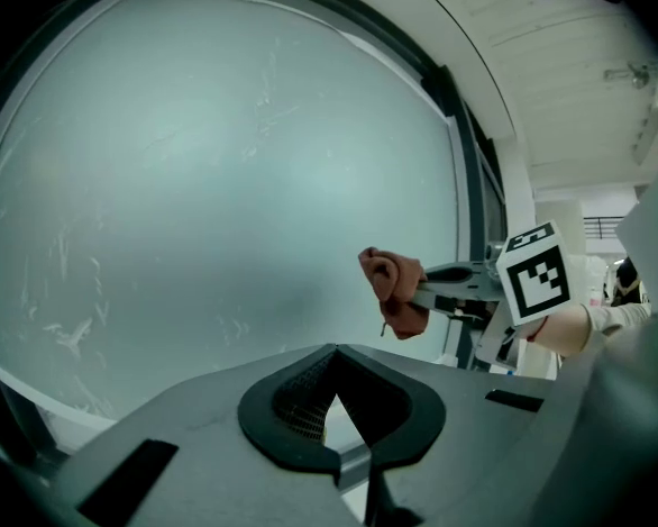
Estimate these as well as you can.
Please determine how far apart the pane at [194, 179] and the surface at [426, 185] are. Spell it out.

Six hundred twenty-three millimetres.

Does the pane at [194, 179] sit beyond the 100 millimetres mark from the camera? Return a boolean.

True

what's the real distance the surface at [284, 372] to the cloth at [394, 291]
Spell it out.

One hundred fifty-six millimetres.

For this image, determine the depth of the cloth at [394, 291]. Spell it out.

One hundred ninety millimetres.

Find the depth of the surface at [477, 267]. Spell it out.

One hundred seventy-two millimetres.

